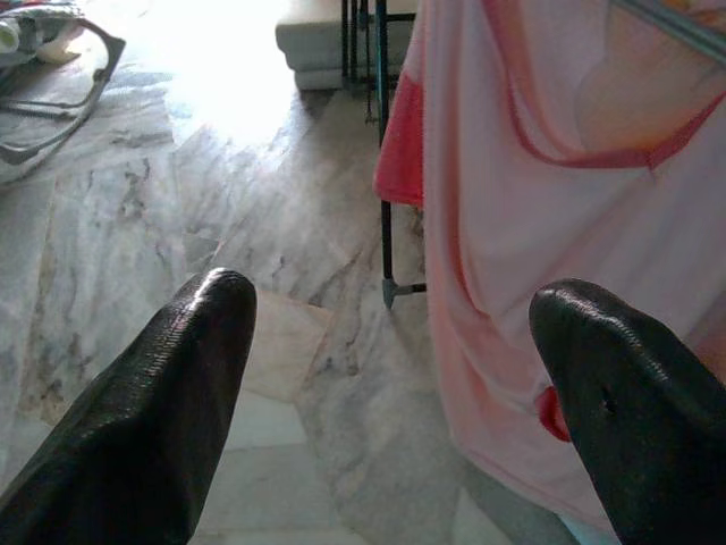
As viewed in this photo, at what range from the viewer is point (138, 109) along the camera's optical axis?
1336mm

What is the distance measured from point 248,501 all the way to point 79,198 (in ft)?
2.757

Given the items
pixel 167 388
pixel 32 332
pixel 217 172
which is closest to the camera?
pixel 167 388

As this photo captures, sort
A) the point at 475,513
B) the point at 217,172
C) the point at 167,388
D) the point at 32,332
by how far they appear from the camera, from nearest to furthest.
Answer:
the point at 167,388
the point at 475,513
the point at 32,332
the point at 217,172

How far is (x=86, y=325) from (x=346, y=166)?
0.674 m

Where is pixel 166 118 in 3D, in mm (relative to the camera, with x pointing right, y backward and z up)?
(-574, -1307, 434)

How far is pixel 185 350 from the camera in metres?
0.068

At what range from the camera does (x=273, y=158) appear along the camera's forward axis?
3.902 ft

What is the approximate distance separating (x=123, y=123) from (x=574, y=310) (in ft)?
4.843

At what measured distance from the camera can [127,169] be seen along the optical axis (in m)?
1.167

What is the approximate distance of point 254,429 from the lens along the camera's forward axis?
75.8 centimetres

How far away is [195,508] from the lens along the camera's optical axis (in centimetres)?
7.2

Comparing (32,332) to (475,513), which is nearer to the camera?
(475,513)

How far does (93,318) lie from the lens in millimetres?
889

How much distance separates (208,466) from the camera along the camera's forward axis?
76 millimetres

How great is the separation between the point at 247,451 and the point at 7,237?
2.513ft

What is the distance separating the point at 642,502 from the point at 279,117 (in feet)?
4.455

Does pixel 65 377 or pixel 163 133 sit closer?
pixel 65 377

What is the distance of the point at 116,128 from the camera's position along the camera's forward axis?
50.42 inches

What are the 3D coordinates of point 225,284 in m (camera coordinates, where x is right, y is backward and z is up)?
(-0.028, -0.091, -0.003)

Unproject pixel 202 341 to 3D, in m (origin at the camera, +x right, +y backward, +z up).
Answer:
(-0.026, -0.072, -0.011)

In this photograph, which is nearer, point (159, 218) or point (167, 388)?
point (167, 388)

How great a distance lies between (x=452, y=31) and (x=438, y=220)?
5.54 inches
